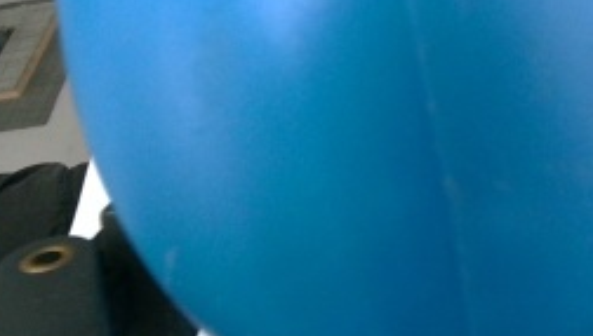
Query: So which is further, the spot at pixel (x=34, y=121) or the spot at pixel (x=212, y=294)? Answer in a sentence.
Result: Of the spot at pixel (x=34, y=121) and the spot at pixel (x=212, y=294), the one with the larger depth is the spot at pixel (x=34, y=121).
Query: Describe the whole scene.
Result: A smooth, curved blue surface with a faint seam line fills most of the view. At the lower left is dark material with a metal-ringed hole, next to a bit of white. Behind it, a grey surface is visible at the upper left.
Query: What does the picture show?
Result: A smooth, rounded blue object very close to the camera, with dark material bearing a metal-ringed hole at the lower left.
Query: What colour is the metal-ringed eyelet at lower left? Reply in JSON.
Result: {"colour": "gold"}
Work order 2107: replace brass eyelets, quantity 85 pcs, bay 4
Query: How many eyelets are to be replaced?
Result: The work order calls for 85 pcs.
